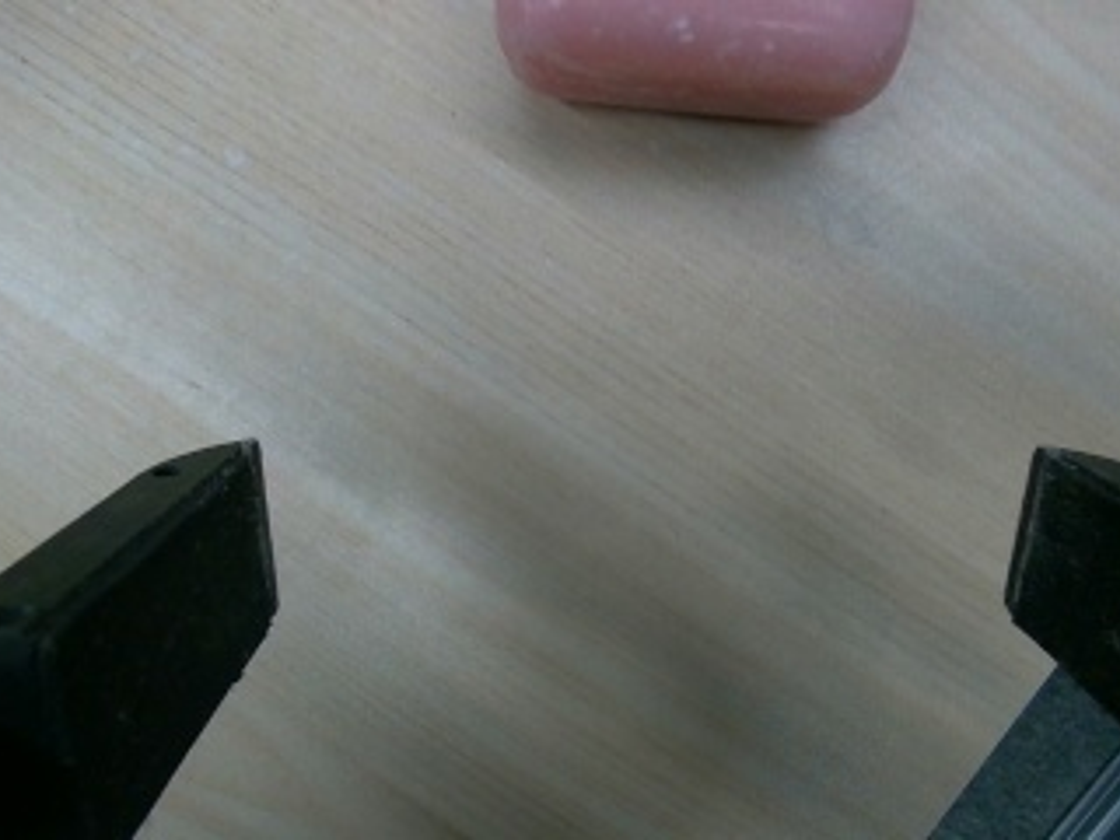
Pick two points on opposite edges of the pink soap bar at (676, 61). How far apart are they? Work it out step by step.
Actual size ≈ 5.1 cm
Edge pixels: (509, 61), (897, 61)
Size in the image = 897 - 509 = 388 px
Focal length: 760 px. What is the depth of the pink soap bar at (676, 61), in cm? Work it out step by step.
Distance = focal length × actual size / size in the image = 760 × 5.1 / 388 = 10.0 cm
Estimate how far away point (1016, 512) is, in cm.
12.8
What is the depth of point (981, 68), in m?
0.12
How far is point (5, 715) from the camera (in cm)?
5.5
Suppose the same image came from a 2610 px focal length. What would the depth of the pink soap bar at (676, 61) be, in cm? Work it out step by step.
Distance = focal length × actual size / size in the image = 2610 × 5.1 / 388 = 34.3 cm
